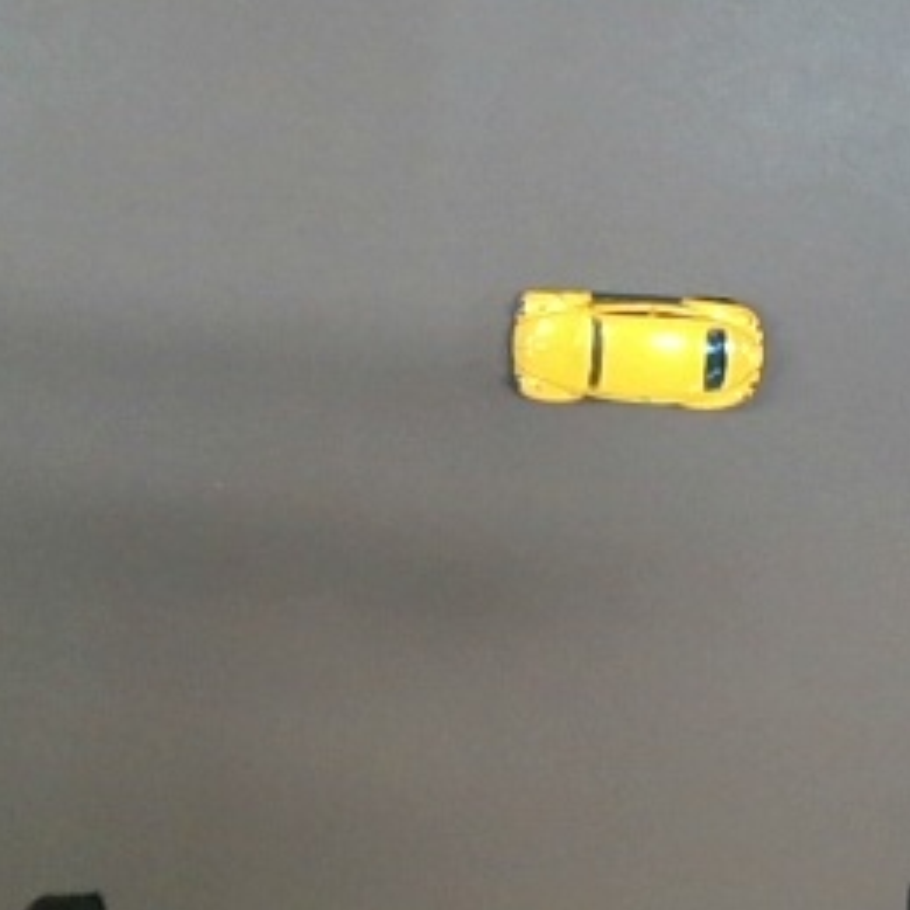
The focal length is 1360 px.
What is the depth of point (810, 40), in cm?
57.9
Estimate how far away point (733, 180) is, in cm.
59.1
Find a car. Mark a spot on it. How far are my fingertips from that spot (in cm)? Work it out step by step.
Where the fingertips would meet: pixel (514, 908), depth ≈ 16.4 cm
Car: pixel (638, 348), depth ≈ 56.9 cm
Forward = object depth - fingertip depth = 56.9 - 16.4 = 40.5 cm
Right of the fingertips ≈ 2.5 cm
Down from the fingertips ≈ -8.8 cm
Distance = √(forward² + right² + down²) = √(40.5² + 2.5² + (-8.8)²) = 41.5 cm
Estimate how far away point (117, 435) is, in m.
0.624
